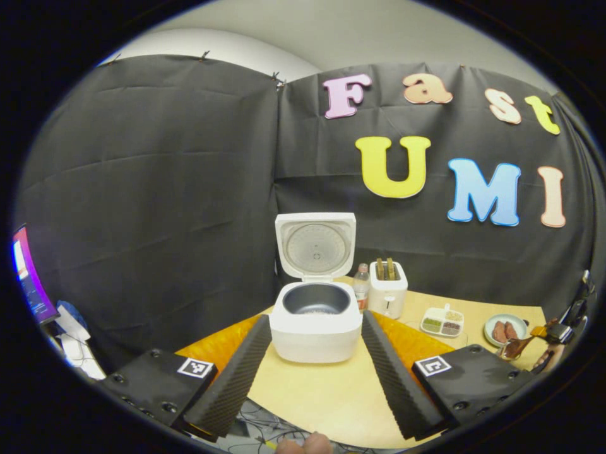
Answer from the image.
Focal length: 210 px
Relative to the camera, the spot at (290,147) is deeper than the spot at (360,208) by 21.4 centimeters.
